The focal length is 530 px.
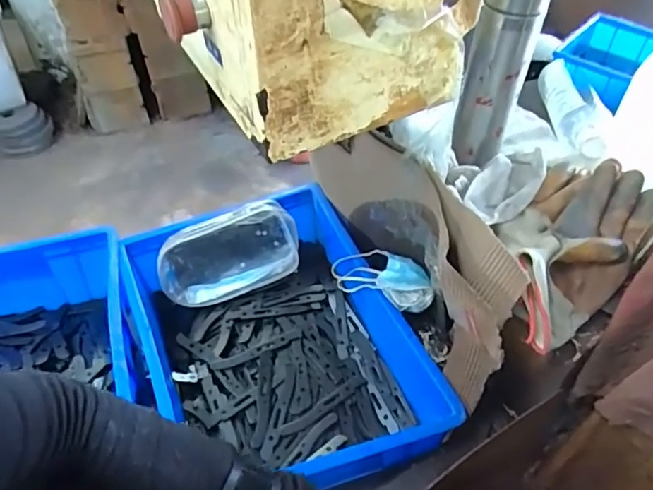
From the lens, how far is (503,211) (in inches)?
21.05

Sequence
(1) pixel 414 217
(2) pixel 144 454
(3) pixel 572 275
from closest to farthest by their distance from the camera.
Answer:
(2) pixel 144 454 → (3) pixel 572 275 → (1) pixel 414 217

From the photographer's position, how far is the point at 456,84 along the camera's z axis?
1.579 feet

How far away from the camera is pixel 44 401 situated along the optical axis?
0.308 meters

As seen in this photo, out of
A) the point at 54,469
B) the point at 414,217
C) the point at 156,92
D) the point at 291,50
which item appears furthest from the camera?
the point at 156,92

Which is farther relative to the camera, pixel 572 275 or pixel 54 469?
pixel 572 275

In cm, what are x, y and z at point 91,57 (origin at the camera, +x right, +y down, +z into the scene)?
(-83.6, -66.8, 192.4)

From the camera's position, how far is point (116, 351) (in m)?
0.612

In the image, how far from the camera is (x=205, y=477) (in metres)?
0.337

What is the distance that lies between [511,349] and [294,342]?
29.4 centimetres

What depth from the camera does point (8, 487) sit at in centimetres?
25.9

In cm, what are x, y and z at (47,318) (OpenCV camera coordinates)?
(-41.0, 10.9, 79.7)

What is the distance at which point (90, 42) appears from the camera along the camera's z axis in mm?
1862

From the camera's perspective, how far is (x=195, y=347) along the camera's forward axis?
2.381 feet

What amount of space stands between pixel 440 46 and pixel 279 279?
44.2cm

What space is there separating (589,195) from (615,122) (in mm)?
181

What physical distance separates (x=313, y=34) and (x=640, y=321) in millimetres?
366

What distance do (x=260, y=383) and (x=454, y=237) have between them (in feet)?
1.076

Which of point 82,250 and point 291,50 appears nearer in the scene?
point 291,50

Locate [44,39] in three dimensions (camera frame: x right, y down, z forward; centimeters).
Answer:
(-110.0, -80.0, 211.3)

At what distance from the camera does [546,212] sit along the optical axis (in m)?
0.533

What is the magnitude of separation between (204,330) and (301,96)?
0.447m

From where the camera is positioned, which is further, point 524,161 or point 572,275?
point 524,161
